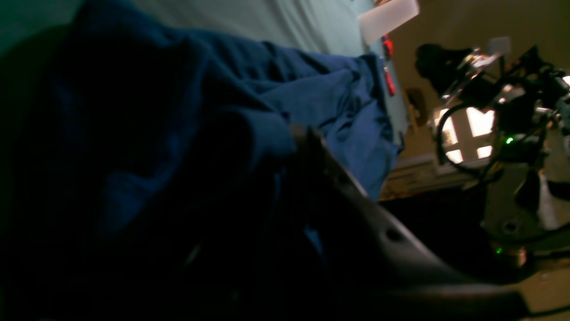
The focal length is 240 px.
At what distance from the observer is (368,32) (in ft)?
1.952

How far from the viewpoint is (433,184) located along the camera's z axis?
38.08 inches

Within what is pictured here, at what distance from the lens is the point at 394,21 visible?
2.004 ft

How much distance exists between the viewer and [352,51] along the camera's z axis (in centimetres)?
44.1

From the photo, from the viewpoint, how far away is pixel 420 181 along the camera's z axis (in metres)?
0.986

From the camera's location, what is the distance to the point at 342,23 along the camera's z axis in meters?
0.419

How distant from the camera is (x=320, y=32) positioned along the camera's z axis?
316mm
